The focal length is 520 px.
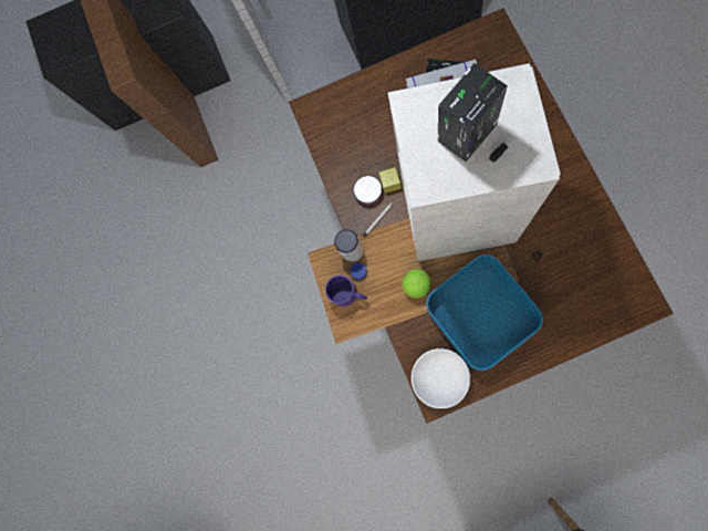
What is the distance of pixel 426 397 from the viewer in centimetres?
139.0

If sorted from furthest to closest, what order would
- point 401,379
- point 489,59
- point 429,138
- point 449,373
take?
point 401,379, point 489,59, point 449,373, point 429,138

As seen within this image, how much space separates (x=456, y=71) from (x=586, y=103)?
1.21 meters

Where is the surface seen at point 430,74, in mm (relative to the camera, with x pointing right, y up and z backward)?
(231, 571, -1537)

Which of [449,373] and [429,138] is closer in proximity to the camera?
[429,138]

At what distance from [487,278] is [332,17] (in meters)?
1.87

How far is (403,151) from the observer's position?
101.0 centimetres

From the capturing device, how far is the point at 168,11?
2221mm

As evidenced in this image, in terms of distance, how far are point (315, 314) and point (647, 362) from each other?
1475 mm

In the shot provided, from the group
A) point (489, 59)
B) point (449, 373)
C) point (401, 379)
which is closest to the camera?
point (449, 373)

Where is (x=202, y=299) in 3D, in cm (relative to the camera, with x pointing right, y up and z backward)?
(-70.7, -16.0, -249.3)

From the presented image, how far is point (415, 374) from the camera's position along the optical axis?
1.40 metres

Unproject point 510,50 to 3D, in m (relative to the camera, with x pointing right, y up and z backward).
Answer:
(0.486, 0.667, -1.572)

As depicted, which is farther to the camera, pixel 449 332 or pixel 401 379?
pixel 401 379

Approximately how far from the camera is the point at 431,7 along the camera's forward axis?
2340 mm

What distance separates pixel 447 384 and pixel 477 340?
0.484ft

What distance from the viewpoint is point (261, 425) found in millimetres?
2340

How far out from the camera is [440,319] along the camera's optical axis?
1.44 metres

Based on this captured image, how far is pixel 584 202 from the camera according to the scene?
144.9cm

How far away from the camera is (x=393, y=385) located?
2286 mm

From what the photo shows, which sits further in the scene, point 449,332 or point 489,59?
point 489,59

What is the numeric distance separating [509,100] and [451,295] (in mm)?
614

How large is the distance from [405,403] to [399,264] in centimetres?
98.5
